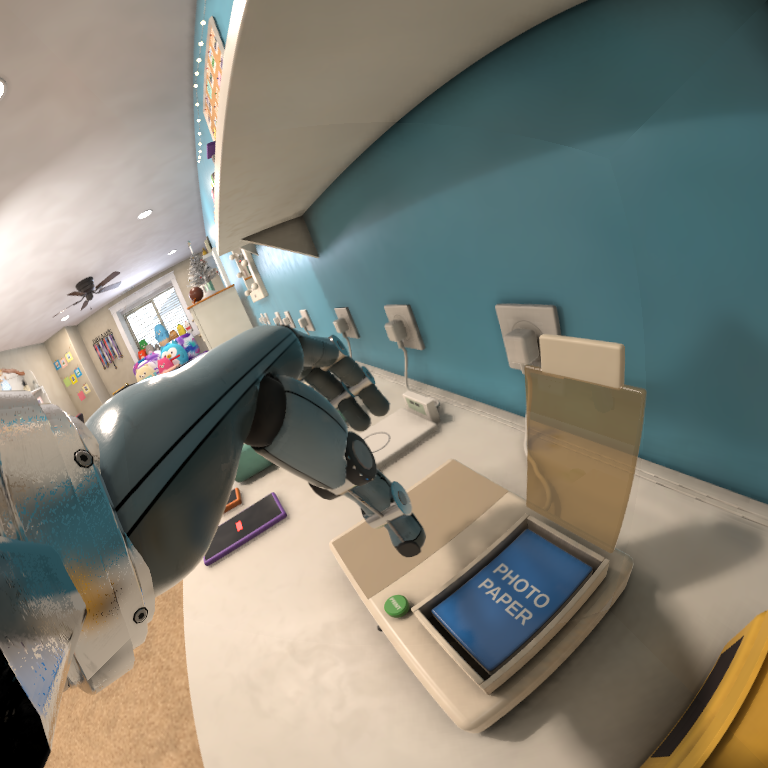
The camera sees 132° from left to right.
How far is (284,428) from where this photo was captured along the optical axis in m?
0.104

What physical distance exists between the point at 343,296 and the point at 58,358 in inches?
248.93

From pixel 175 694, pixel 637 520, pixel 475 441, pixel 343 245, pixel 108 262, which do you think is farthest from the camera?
pixel 108 262

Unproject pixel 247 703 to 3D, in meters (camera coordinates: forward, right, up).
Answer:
(0.178, -0.120, -0.280)

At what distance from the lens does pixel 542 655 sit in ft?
0.441

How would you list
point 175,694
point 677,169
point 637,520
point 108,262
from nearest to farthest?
point 677,169, point 637,520, point 175,694, point 108,262

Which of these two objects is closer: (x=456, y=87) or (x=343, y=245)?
(x=456, y=87)

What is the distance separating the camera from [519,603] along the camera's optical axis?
16.3 centimetres

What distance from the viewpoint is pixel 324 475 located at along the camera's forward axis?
0.120 meters

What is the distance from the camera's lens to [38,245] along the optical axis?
1.417m

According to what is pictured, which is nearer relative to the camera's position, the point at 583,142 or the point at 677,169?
the point at 677,169

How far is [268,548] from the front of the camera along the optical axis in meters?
0.368

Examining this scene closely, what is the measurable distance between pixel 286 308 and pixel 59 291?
3626mm

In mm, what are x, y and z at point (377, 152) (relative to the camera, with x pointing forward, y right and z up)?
(393, -9, 328)

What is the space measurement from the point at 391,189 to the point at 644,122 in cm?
34.9

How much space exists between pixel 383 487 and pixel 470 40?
1.077 feet

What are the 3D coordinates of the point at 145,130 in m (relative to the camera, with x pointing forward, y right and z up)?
(1.201, -1.418, 1.508)

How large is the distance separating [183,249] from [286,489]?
5498 mm

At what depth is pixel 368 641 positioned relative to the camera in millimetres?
223

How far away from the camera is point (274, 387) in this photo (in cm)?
10.6

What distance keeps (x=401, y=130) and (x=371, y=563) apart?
47.6cm

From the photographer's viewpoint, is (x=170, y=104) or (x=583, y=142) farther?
(x=170, y=104)

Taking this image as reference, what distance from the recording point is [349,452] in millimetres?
127
